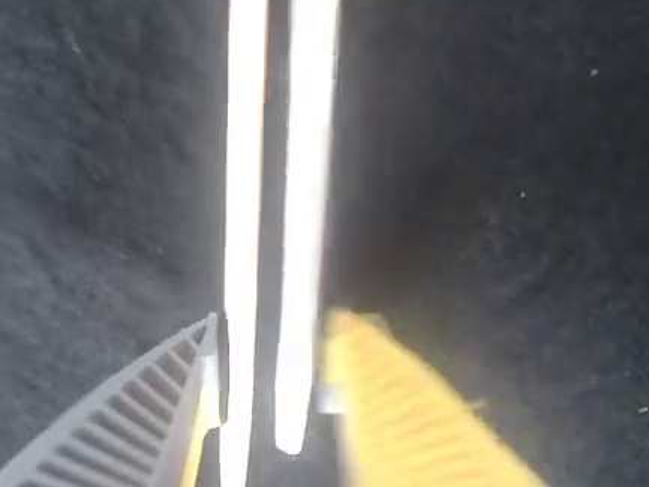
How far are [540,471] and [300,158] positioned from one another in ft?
0.27

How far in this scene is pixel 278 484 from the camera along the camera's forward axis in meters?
0.15

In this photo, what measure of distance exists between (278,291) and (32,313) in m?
0.05

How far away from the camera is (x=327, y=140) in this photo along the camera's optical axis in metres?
0.12

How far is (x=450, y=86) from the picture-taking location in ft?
0.38

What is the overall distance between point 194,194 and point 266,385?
40mm

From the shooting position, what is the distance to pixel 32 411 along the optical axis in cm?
14.7

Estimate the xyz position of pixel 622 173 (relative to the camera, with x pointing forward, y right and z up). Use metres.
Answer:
(0.120, 0.051, 0.012)

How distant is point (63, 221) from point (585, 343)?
4.04 inches

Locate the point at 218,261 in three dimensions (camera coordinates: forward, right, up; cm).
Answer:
(13.1, -2.1, -0.3)

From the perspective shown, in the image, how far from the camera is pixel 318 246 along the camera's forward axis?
0.404 feet

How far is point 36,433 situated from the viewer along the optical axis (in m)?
0.15

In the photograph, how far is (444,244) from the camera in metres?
0.13

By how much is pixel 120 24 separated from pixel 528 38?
69mm

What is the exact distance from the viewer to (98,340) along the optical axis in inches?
5.49

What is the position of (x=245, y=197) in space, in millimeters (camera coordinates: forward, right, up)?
(120, -14, 8)

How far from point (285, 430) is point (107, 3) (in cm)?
8.8

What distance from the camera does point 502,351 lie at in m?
0.13
